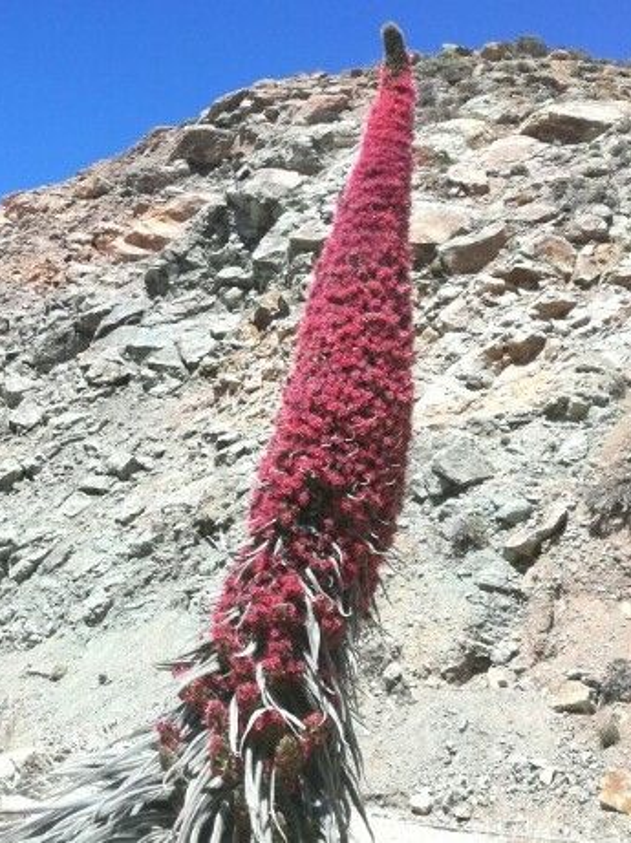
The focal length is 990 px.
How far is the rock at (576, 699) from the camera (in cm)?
800.8
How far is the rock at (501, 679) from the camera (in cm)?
853.9
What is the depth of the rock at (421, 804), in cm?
750.0
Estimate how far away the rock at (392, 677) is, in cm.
878.1
